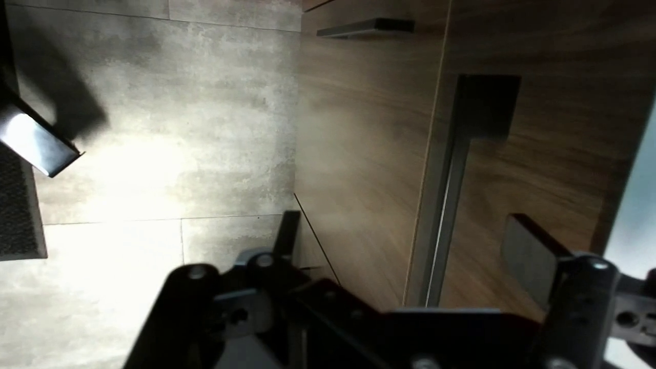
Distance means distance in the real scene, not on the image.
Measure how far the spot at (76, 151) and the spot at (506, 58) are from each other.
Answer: 77.2 centimetres
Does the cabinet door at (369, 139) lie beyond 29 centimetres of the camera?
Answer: yes
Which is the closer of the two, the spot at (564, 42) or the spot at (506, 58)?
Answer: the spot at (564, 42)
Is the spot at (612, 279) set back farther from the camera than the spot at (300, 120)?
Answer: no
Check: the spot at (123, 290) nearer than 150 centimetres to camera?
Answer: yes
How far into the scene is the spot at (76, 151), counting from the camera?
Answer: 71.9 centimetres
